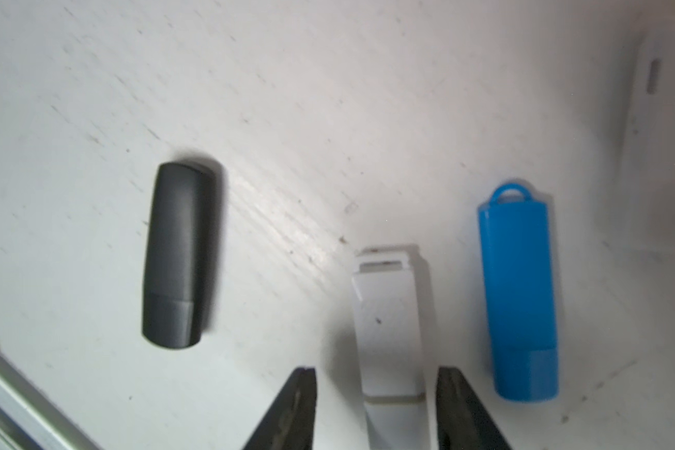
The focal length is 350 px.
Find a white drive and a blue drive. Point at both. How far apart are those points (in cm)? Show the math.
White drive: at (394, 347), depth ≈ 9.7 cm
Blue drive: at (519, 294), depth ≈ 9.0 cm
Gap in the image plane ≈ 3.6 cm
Depth gap = 9.7 - 9.0 = 0.7 cm
Distance = √(gap in the image plane² + depth gap²) = √(3.6² + 0.7²) = 3.7 cm
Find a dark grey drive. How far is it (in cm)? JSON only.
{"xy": [182, 254], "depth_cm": 9.8}
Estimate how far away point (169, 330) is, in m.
0.103
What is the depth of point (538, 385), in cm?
9.3
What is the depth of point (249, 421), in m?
0.112
